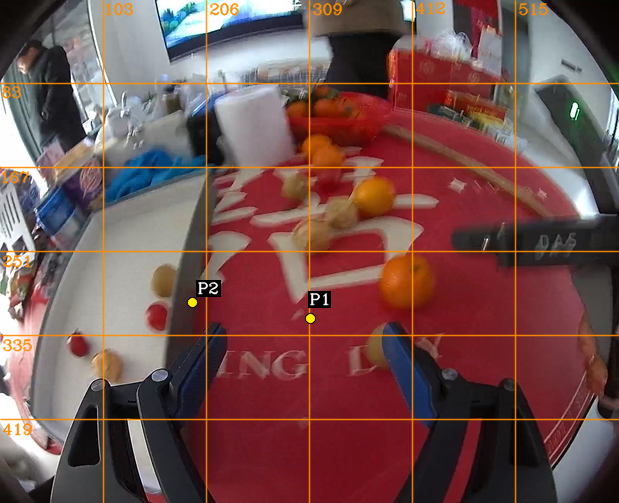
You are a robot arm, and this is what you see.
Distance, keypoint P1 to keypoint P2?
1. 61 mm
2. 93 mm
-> 2. 93 mm
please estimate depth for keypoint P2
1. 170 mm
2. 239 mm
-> 1. 170 mm
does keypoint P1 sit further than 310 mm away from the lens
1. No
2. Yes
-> 1. No
